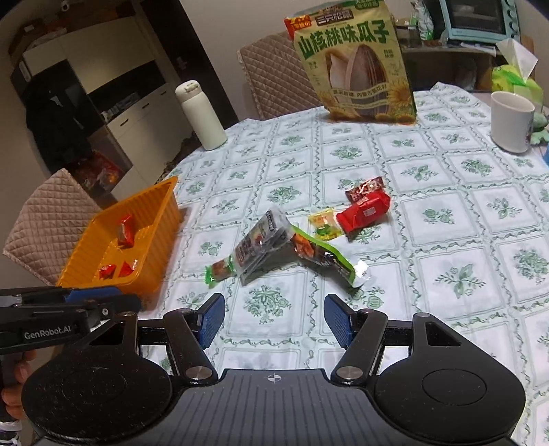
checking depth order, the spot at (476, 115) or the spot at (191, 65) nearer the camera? The spot at (476, 115).
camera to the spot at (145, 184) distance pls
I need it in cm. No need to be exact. About 222 centimeters.
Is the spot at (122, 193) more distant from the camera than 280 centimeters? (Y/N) N.
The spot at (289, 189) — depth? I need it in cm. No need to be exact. About 38 centimeters.
